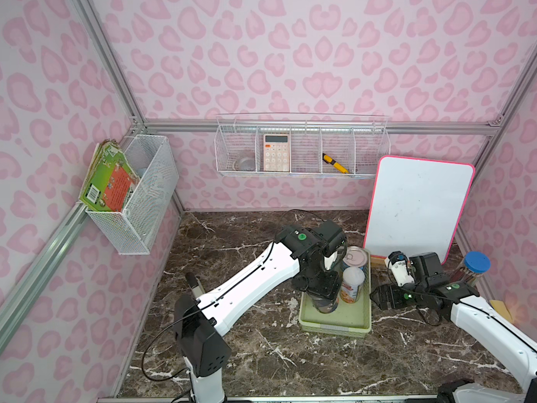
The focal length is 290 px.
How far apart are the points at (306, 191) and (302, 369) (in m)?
0.684
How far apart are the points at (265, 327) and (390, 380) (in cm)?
39.4
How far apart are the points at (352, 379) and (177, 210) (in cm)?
95.1
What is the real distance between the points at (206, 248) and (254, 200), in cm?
29.1
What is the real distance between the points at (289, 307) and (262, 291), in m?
0.469
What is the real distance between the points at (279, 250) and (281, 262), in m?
0.024
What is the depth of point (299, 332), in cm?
89.6
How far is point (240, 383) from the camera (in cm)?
80.5
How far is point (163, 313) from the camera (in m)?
0.942
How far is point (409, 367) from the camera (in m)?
0.830
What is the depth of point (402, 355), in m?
0.850
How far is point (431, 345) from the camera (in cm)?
86.8
